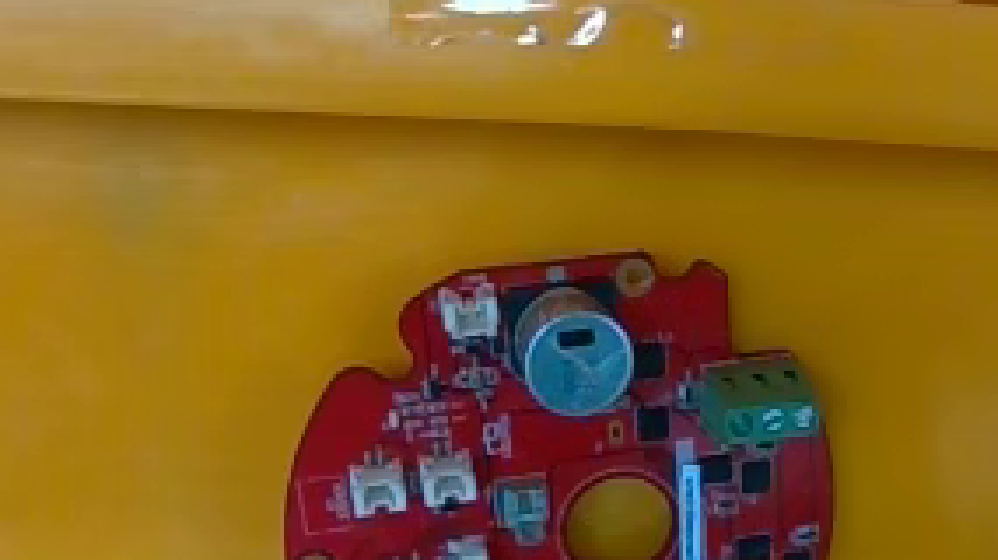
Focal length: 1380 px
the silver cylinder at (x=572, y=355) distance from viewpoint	0.198 meters
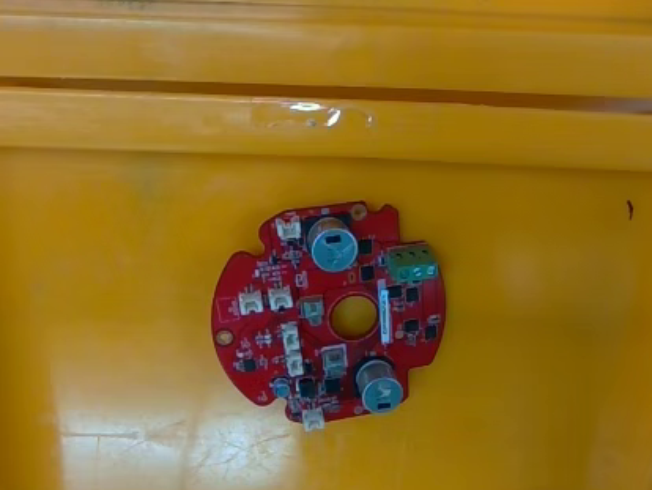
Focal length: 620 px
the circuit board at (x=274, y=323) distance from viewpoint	0.237 meters
